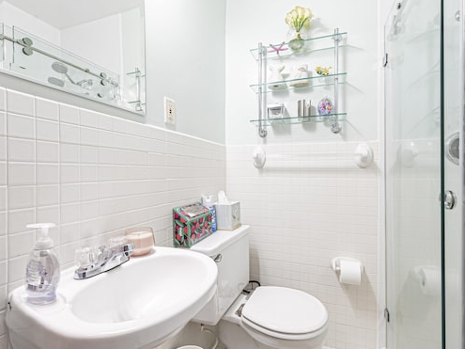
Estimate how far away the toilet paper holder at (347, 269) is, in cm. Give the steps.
Edge pixels: (331, 267), (363, 267)
Real span ≈ 18.1 cm
Apparent span = 363 - 331 = 32 px
Focal length ≈ 240 px
Distance = focal length × real span / apparent span = 240 × 18.1 / 32 = 135.8 cm
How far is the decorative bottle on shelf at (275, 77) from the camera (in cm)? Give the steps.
Edge pixels: (276, 66), (276, 90)
Real span ≈ 15.4 cm
Apparent span = 90 - 66 = 24 px
Distance = focal length × real span / apparent span = 240 × 15.4 / 24 = 154.0 cm
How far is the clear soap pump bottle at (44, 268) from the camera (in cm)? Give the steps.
Edge pixels: (42, 222), (42, 304)
Real span ≈ 18.3 cm
Apparent span = 304 - 222 = 82 px
Distance = focal length × real span / apparent span = 240 × 18.3 / 82 = 53.6 cm
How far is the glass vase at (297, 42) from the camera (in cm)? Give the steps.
Edge pixels: (296, 31), (296, 52)
Real span ≈ 13.3 cm
Apparent span = 52 - 31 = 21 px
Distance = focal length × real span / apparent span = 240 × 13.3 / 21 = 152.0 cm
